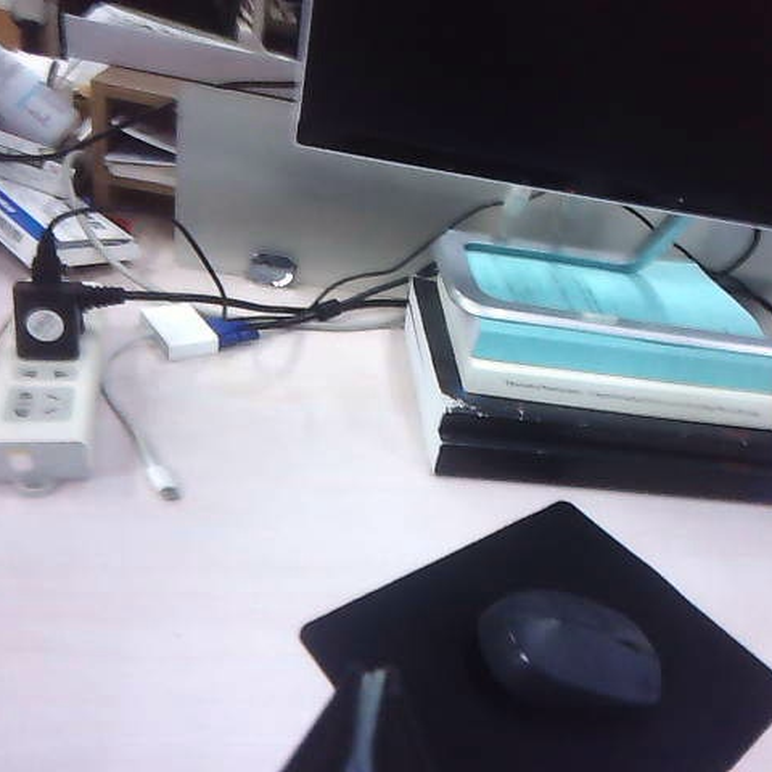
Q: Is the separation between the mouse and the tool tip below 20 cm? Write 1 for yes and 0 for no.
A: 0
